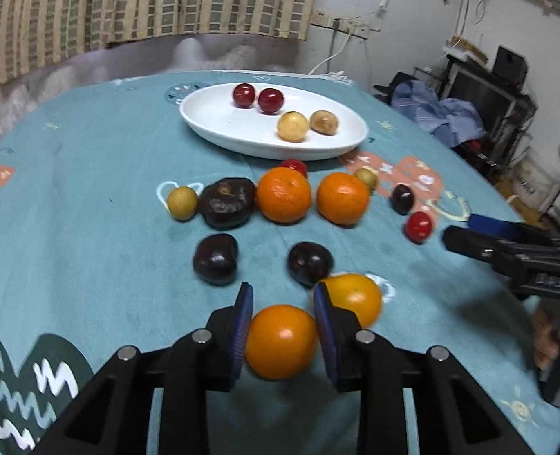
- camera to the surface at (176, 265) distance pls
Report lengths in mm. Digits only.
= 156
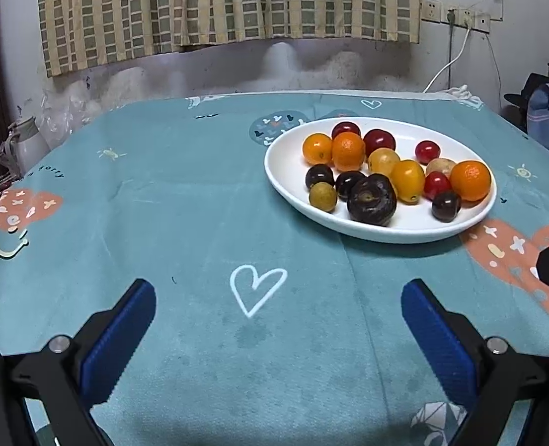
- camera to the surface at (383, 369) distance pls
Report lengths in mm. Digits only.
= 162
